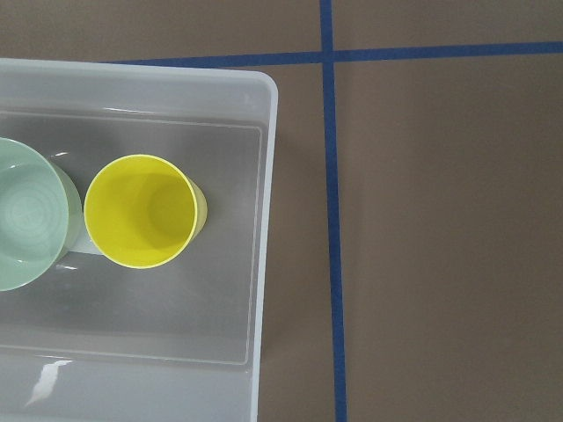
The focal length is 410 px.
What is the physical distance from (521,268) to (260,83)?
0.27 m

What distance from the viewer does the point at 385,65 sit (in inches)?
13.87

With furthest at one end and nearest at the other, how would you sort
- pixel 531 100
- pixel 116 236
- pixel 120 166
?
pixel 531 100 > pixel 116 236 > pixel 120 166

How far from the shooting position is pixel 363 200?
1.162 ft

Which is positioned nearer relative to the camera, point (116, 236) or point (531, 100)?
point (116, 236)

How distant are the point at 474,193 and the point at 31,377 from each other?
0.40 m

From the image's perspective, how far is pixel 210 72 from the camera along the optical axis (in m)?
0.25

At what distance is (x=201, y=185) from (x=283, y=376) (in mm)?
182

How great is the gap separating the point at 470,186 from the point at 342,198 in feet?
0.36

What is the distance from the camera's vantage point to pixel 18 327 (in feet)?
1.18

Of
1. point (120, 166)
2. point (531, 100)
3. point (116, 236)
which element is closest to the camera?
point (120, 166)

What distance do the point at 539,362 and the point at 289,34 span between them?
357 mm

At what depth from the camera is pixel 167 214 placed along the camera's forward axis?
35.4 cm

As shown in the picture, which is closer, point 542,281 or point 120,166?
point 120,166

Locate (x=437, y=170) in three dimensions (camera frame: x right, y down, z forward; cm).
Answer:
(13.4, -3.7, 35.3)

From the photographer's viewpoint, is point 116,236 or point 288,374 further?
point 288,374

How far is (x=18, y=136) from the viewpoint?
1.177ft

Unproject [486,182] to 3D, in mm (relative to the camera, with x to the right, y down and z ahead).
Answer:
(176, -27, 352)

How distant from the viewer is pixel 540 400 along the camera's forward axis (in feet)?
1.16

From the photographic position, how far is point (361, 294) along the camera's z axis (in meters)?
0.35

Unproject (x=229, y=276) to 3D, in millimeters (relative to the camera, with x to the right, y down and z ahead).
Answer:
(-46, 55, 356)

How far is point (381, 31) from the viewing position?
1.154 feet

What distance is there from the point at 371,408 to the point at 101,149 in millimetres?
326
